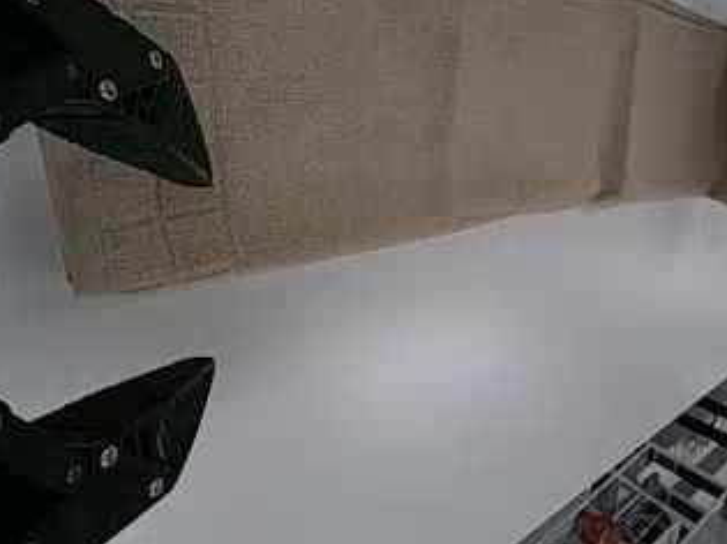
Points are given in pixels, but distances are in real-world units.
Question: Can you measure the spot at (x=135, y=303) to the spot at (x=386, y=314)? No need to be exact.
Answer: They're about 16 centimeters apart.

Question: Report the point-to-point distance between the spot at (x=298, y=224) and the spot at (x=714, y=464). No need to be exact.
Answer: They're about 430 centimeters apart.

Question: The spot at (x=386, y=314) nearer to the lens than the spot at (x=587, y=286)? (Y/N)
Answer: Y.

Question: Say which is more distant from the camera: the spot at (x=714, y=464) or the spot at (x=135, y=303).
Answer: The spot at (x=714, y=464) is deeper.

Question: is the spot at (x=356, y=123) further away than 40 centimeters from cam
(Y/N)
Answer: N.

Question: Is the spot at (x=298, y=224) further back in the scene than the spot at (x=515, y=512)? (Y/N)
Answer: N.

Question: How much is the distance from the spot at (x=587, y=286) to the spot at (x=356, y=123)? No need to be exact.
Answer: Straight line: 30 centimeters.

